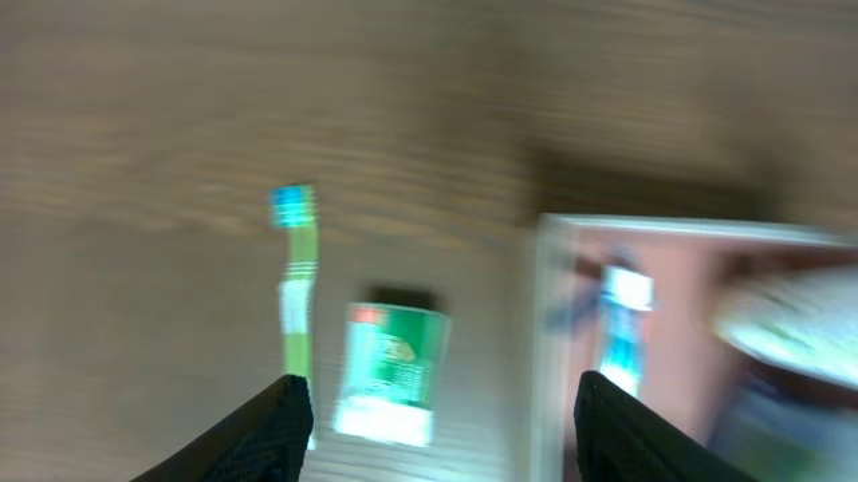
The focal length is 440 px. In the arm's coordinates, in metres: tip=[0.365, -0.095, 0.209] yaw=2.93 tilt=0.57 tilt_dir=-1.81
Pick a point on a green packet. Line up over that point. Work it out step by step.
Green packet: pixel (397, 335)
Where the gripper would land: (425, 326)
Gap right in the picture ≈ -0.018 m
Gap up in the picture ≈ -0.006 m
Picture right, in the arm's axes = (cos(yaw), sin(yaw)) = (cos(2.93), sin(2.93)) = (-0.978, 0.210)
Picture up, in the arm's axes = (-sin(yaw), cos(yaw)) = (-0.210, -0.978)
Move = gap right × picture right + gap up × picture up = -0.018 × (-0.978, 0.210) + (-0.006) × (-0.210, -0.978) = (0.019, 0.002) m
Target = tip + move = (0.365, -0.095) + (0.019, 0.002) = (0.384, -0.093) m
Length of the move = √(0.019² + 0.002²) = 0.019 m
Lined up before moving (within 0.02 m)? 0.019 < 0.02, so yes
